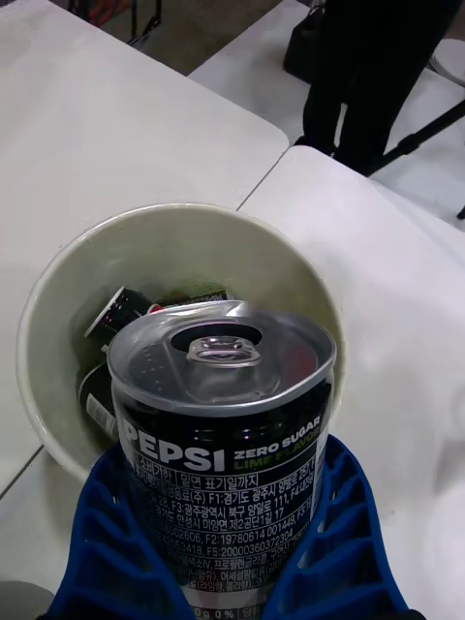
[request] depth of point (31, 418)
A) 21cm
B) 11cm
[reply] A
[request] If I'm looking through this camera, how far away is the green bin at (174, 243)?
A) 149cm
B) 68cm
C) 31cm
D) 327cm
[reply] C
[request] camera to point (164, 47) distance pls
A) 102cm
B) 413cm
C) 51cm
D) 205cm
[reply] D
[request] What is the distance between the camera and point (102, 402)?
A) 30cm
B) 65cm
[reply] A
